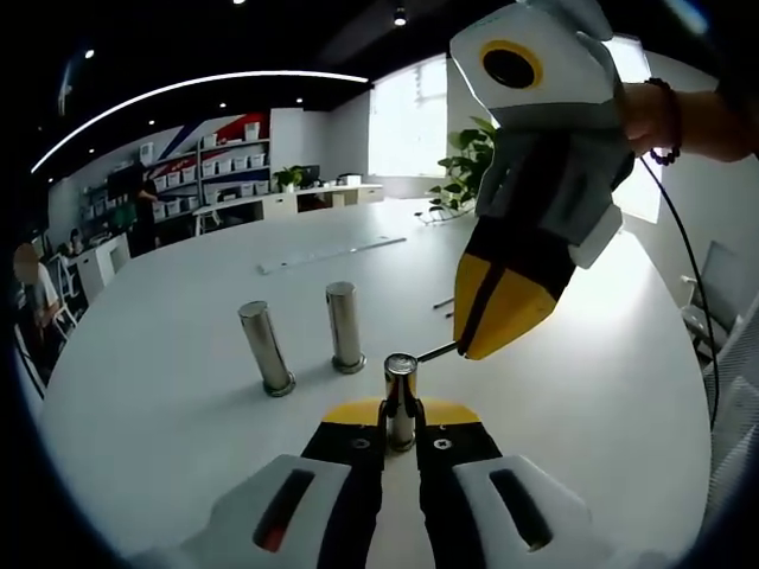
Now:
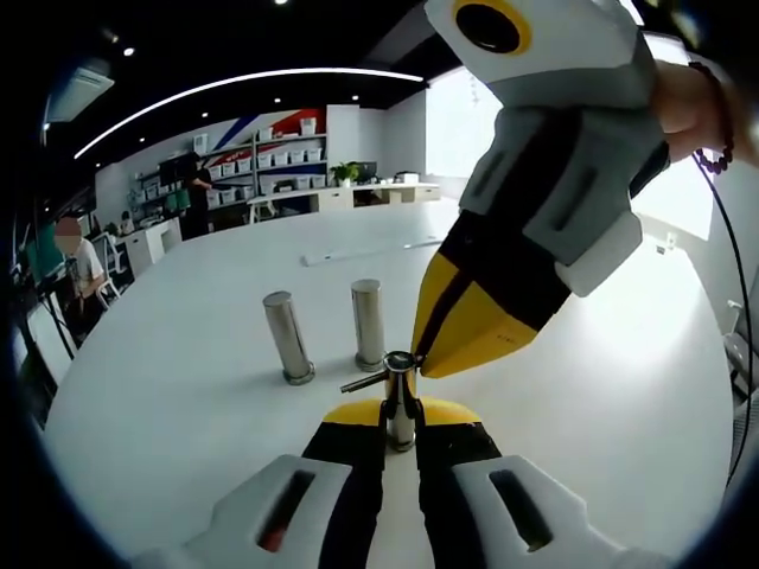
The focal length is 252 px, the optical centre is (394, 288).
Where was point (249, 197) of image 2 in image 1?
[194, 207]
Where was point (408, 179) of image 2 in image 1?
[351, 181]
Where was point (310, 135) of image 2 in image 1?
[253, 141]
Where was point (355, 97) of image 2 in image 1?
[299, 100]
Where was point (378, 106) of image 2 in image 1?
[322, 108]
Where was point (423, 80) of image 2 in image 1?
[368, 81]
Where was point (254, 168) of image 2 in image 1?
[198, 177]
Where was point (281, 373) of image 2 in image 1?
[261, 386]
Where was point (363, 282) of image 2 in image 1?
[337, 285]
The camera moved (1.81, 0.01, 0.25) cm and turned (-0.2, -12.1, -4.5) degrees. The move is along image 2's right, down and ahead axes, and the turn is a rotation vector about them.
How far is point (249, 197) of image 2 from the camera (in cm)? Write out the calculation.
In image 1: (194, 207)
Lens distortion: too large to triangulate
Depth: about 427.5 cm
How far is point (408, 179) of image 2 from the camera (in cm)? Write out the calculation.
In image 1: (351, 181)
Lens distortion: too large to triangulate
Depth: about 386.0 cm
